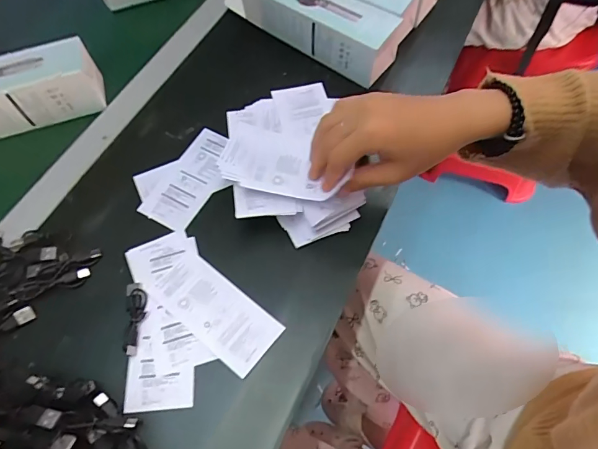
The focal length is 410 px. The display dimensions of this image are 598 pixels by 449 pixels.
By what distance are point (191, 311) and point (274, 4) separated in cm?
34.1

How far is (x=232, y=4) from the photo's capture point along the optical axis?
0.528 m

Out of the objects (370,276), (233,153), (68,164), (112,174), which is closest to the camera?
(233,153)

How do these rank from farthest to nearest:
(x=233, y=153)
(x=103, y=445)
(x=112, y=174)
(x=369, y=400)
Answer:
1. (x=369, y=400)
2. (x=112, y=174)
3. (x=233, y=153)
4. (x=103, y=445)

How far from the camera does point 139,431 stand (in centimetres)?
32.8

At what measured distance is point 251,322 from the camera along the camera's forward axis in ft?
1.196

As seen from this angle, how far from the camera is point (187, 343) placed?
14.07 inches

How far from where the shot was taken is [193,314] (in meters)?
0.367

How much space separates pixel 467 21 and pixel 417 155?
1.318ft

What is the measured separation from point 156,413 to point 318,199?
0.727 ft

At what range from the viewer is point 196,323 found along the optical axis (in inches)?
14.34

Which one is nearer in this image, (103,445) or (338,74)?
(103,445)

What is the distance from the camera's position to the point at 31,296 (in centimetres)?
36.8

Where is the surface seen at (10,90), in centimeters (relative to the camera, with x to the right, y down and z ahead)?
(-30.5, -14.1, 43.7)

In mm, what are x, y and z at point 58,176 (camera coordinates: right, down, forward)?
(-278, -56, 479)

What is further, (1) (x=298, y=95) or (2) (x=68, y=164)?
(2) (x=68, y=164)

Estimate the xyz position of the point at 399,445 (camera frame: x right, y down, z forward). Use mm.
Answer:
(151, 332, 623)

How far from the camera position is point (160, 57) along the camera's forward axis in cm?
48.5

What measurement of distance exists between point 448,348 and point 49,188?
20.37 inches

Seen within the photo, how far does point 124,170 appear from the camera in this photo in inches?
17.22

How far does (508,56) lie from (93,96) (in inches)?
33.37

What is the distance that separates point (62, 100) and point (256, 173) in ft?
0.832

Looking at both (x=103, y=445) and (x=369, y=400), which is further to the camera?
(x=369, y=400)
